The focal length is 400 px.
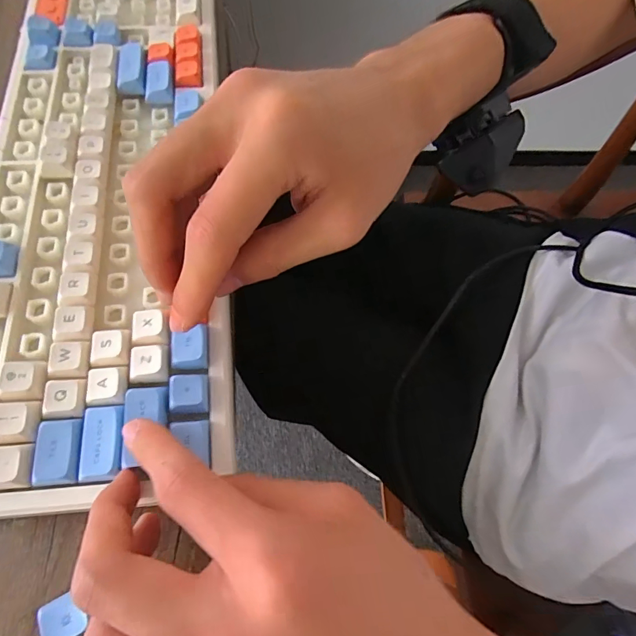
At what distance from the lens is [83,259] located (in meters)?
0.20

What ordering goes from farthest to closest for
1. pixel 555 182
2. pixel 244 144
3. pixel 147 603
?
pixel 555 182
pixel 244 144
pixel 147 603

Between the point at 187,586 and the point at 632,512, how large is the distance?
334 mm

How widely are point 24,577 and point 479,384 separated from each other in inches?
16.61

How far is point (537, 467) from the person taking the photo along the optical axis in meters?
0.34

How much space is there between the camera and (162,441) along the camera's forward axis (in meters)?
0.15

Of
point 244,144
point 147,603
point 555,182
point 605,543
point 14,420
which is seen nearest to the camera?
point 147,603

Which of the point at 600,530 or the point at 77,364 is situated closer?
the point at 77,364

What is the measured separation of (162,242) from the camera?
0.15 metres

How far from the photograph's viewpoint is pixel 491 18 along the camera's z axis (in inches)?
8.54

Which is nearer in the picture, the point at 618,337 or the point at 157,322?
the point at 157,322

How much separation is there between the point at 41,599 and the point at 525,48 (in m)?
0.35

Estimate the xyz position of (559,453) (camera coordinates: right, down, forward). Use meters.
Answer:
(0.183, 0.106, 0.336)

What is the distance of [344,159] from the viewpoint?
147 millimetres

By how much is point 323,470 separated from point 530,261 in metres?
0.64

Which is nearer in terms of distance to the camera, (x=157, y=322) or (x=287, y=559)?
(x=287, y=559)

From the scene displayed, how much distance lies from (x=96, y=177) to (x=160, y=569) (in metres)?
0.20

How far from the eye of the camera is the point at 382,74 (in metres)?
0.17

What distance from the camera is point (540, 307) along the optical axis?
1.355 ft

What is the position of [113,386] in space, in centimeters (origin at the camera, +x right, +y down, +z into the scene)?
(-9.5, 3.2, 17.4)

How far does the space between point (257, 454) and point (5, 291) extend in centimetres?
78.9

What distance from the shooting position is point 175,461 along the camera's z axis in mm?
136

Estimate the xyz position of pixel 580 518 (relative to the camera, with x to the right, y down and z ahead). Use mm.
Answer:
(194, 152, 328)
